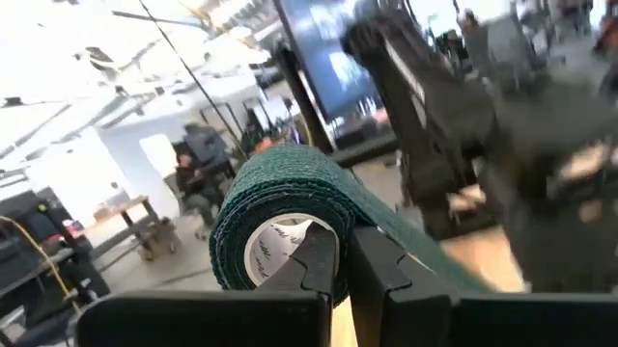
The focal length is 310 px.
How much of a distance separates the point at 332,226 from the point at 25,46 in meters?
5.079

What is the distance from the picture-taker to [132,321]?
0.034 m

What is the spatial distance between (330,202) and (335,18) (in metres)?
1.079

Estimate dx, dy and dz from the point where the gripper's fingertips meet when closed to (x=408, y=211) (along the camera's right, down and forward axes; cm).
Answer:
(17.4, 4.7, 48.1)

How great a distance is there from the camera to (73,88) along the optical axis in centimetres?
410.6

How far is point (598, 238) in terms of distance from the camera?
0.211 metres

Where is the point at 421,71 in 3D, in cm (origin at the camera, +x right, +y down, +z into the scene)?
(12.7, -12.1, 36.0)

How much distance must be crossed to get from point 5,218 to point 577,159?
339.2 centimetres

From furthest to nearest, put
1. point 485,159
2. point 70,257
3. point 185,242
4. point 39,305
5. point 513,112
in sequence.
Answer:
1. point 185,242
2. point 70,257
3. point 39,305
4. point 485,159
5. point 513,112

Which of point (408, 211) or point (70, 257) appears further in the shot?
point (70, 257)

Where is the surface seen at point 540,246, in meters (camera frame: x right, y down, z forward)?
(0.173, 0.053, 0.234)

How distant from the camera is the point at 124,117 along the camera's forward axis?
14.702 feet

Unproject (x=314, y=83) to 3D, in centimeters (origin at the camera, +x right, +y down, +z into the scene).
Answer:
(0.8, -27.1, 90.9)

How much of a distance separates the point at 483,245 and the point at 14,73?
16.618ft

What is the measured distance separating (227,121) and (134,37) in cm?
169.2

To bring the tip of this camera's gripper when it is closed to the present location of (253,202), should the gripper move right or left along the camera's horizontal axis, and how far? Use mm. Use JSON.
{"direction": "left", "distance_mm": 28}

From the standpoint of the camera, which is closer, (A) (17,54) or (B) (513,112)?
(B) (513,112)

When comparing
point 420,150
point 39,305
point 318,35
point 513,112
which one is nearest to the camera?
point 513,112

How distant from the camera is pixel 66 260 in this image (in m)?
2.679

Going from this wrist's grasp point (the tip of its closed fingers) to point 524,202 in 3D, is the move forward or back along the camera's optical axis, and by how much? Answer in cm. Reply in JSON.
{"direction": "forward", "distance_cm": 13.5}

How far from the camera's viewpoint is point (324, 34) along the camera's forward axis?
0.981 meters

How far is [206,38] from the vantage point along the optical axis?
4565 millimetres

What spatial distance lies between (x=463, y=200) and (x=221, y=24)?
4.854 metres

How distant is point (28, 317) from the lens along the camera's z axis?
2.305 metres

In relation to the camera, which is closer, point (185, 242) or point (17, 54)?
point (17, 54)

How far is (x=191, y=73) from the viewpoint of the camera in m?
4.629

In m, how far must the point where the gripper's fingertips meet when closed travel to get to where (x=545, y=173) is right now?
0.187
